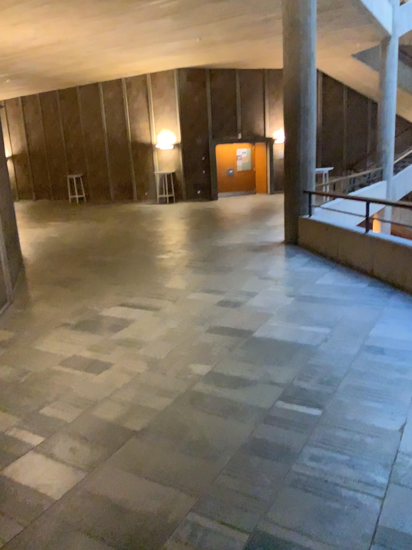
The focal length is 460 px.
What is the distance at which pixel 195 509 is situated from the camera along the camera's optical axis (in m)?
2.09

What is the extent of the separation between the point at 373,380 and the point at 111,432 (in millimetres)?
1789

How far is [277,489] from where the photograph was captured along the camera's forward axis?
218 cm

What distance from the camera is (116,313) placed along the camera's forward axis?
4.79m

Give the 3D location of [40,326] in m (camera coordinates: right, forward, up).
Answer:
(-1.64, 4.56, -0.58)

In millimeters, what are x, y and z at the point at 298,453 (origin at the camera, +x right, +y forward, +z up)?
(497, 2430, -982)

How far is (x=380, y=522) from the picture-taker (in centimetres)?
196

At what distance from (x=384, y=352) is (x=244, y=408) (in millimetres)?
1367

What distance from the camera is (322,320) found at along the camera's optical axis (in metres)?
4.33

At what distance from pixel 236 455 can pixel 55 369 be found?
1.77 metres

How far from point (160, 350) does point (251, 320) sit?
102 centimetres

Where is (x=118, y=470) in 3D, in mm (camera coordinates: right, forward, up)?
(-454, 2375, -1049)

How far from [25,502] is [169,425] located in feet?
2.90

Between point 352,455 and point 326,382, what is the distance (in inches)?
31.2

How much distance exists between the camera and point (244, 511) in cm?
206

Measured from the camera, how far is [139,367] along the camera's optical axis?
354 centimetres

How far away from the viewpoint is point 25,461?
247 cm

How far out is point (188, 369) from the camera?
11.4 ft
